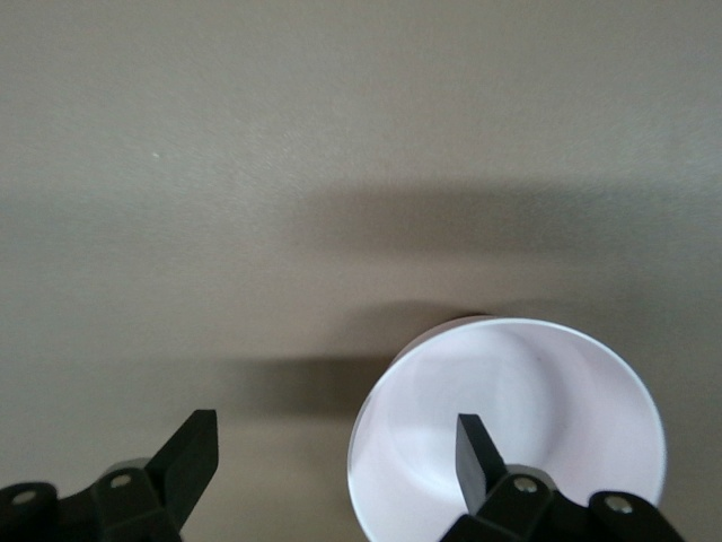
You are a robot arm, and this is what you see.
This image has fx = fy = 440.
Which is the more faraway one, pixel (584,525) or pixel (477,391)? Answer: Pixel (477,391).
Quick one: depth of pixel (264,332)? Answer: 0.207 meters.
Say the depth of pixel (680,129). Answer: 0.187 meters.
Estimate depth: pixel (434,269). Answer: 0.200 meters.
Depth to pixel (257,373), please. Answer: 0.211 meters.
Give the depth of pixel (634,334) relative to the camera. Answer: 0.204 meters.
